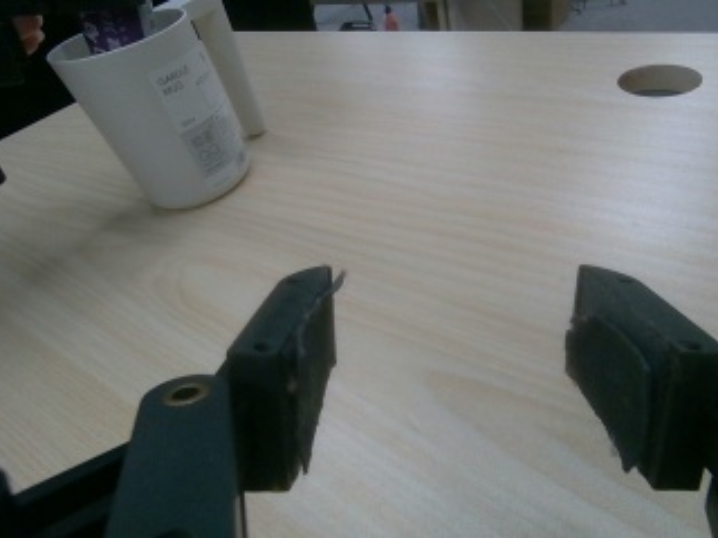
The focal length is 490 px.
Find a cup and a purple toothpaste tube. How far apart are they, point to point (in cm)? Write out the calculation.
Cup: at (146, 90), depth ≈ 25.3 cm
Purple toothpaste tube: at (117, 28), depth ≈ 25.4 cm
Offset in the image plane ≈ 3.7 cm
Depth offset = 25.4 - 25.3 = 0.1 cm
Distance = √(offset in the image plane² + depth offset²) = √(3.7² + 0.1²) = 3.7 cm
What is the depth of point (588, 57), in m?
0.363
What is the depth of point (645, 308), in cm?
7.9
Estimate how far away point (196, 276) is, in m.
0.255
